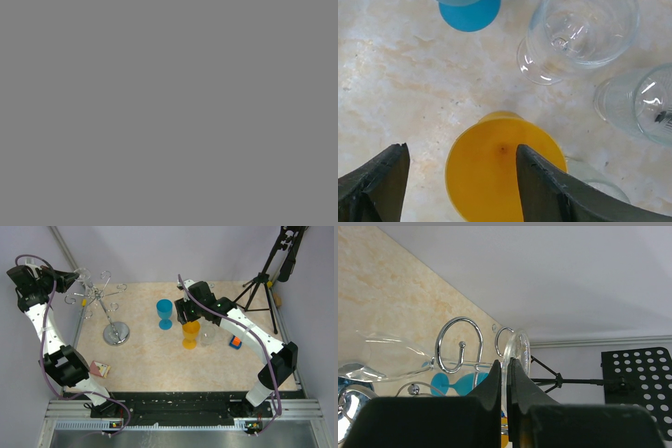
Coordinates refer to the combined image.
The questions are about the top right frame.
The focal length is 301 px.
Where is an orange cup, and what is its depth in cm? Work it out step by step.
Location: (496, 180)
Edges: (467, 221), (532, 123)
Size in pixels = √((532 - 467)² + (221 - 123)²) = 118 px
Real size ≈ 8.1 cm
Depth = focal length · real size / size in pixels = 301 · 8.1 / 118 = 20.7 cm
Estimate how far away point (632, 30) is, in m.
0.181
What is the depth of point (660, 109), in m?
0.308
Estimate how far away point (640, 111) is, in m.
0.332
